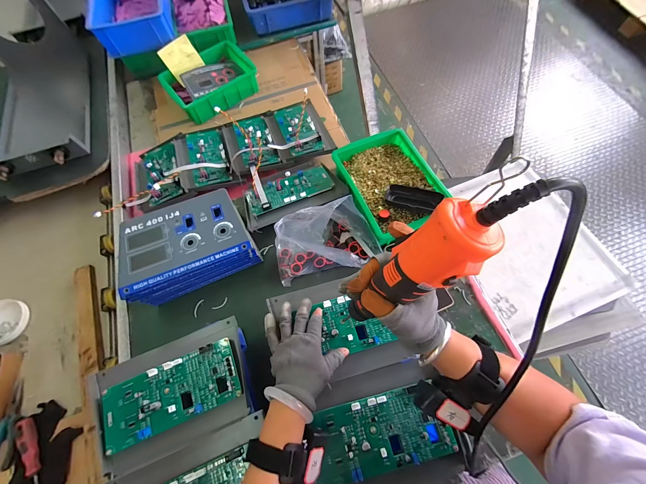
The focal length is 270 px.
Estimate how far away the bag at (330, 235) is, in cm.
55.5
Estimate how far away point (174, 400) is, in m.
0.399
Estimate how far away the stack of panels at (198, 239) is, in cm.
54.1
